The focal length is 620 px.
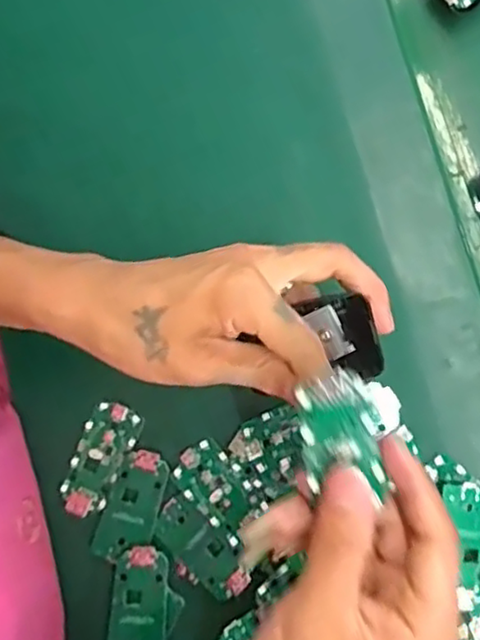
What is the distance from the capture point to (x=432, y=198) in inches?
15.25

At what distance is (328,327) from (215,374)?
0.061 metres

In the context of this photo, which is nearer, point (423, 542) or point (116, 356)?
point (423, 542)

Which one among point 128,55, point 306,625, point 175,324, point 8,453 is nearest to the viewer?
point 306,625

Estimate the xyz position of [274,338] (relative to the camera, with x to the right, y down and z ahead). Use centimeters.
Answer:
(1.7, 0.6, 28.9)

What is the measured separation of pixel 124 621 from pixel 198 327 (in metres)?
0.204

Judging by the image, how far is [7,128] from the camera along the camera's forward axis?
17.26 inches

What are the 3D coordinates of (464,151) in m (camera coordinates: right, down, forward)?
(0.152, -0.114, 0.390)

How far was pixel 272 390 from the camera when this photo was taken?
0.305 metres

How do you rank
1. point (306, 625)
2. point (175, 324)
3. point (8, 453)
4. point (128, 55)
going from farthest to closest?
point (128, 55)
point (8, 453)
point (175, 324)
point (306, 625)

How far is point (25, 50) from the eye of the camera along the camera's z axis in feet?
1.377

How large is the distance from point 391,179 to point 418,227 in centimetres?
3.7

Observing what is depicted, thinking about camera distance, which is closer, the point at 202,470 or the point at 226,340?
the point at 226,340

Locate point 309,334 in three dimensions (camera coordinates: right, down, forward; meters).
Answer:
(0.033, 0.005, 0.286)

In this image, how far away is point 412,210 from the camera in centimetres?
38.8

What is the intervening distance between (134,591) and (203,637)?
47mm

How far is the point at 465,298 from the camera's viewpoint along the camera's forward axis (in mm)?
376

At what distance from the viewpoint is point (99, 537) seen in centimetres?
41.1

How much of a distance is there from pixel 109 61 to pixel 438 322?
285mm

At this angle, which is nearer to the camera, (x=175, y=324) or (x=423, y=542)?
(x=423, y=542)

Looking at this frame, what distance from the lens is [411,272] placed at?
38.1 cm

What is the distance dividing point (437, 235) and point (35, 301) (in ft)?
0.771

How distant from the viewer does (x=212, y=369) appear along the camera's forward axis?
30.1 centimetres
